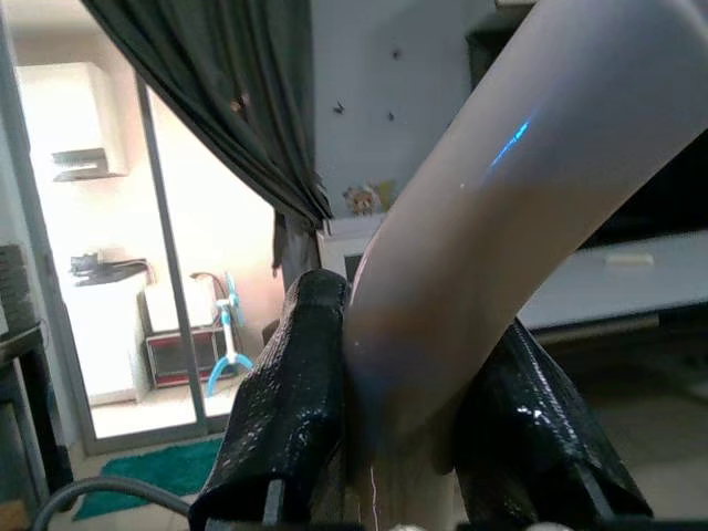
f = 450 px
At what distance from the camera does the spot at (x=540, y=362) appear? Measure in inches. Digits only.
2.4
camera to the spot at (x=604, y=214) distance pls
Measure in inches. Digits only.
2.4
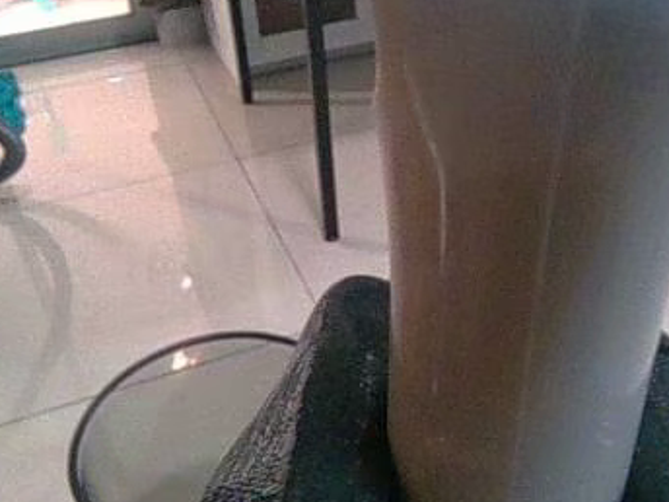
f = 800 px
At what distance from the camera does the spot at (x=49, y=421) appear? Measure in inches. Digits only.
39.5
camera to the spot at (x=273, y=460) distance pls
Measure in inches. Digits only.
2.4
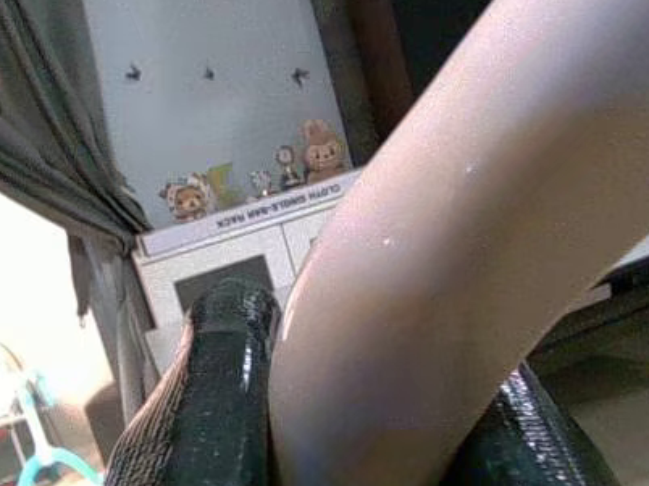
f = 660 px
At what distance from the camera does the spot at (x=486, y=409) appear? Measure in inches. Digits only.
2.6
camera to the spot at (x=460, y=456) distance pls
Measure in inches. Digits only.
2.5
